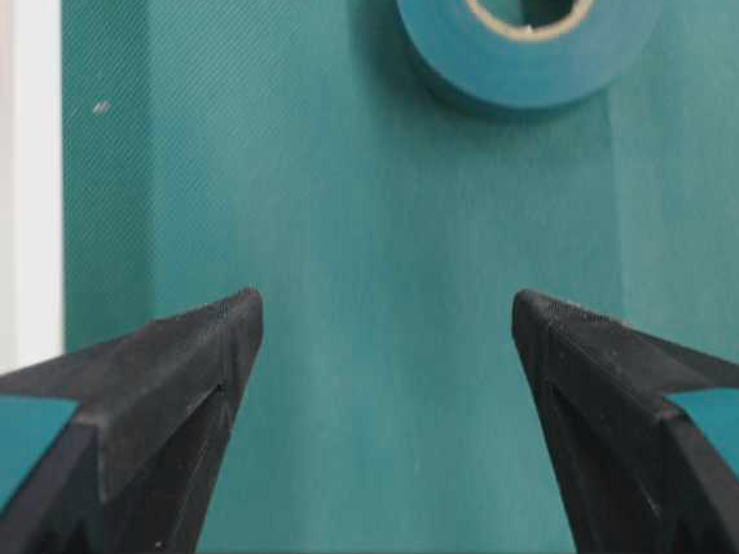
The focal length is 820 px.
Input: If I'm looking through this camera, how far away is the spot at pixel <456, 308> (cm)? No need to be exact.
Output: 23 centimetres.
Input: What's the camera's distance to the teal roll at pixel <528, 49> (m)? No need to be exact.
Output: 0.22 metres.
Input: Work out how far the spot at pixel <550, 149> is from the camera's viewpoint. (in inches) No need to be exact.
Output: 9 inches.
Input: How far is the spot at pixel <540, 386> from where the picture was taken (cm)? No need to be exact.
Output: 15 centimetres.
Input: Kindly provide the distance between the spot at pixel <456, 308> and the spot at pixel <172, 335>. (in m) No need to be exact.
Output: 0.11 metres.
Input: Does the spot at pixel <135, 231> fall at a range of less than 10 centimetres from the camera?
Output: No.
